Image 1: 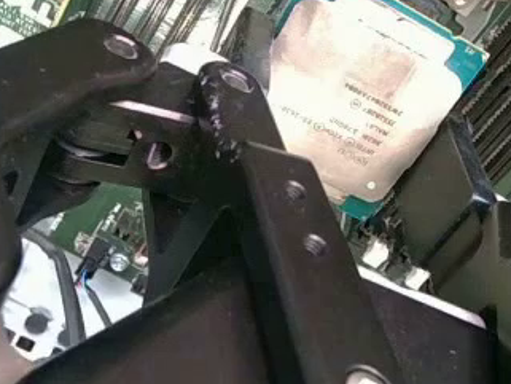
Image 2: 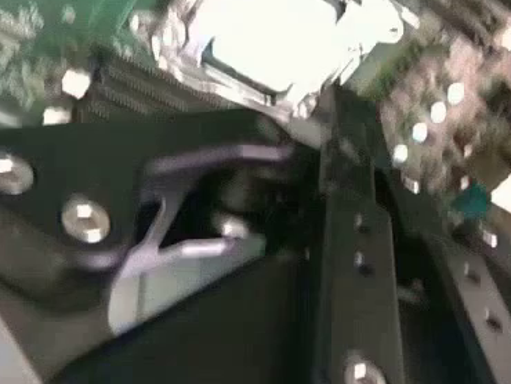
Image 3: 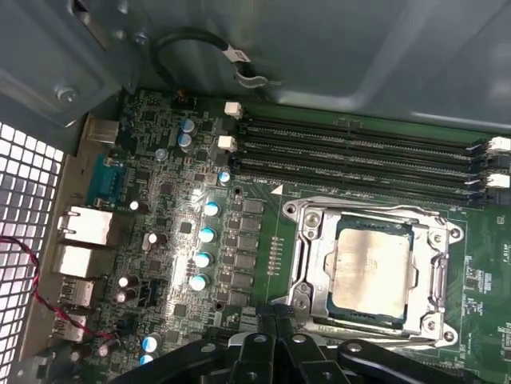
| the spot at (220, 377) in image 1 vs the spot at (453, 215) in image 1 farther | spot at (453, 215) in image 1 |
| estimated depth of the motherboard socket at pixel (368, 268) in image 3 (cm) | 17 |
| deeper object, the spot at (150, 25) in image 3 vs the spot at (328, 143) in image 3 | spot at (328, 143) in image 3 |
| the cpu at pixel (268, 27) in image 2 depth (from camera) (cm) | 21 |
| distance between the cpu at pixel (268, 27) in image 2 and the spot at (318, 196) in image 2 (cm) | 12 |
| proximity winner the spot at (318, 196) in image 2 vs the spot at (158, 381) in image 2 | spot at (158, 381) in image 2 |
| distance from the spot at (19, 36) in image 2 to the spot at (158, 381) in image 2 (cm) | 18 |
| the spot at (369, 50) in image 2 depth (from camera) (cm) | 22 |
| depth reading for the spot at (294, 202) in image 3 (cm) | 19 |
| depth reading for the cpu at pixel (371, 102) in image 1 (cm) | 14 |
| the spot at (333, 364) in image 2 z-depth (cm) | 7 |
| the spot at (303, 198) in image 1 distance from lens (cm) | 9 |
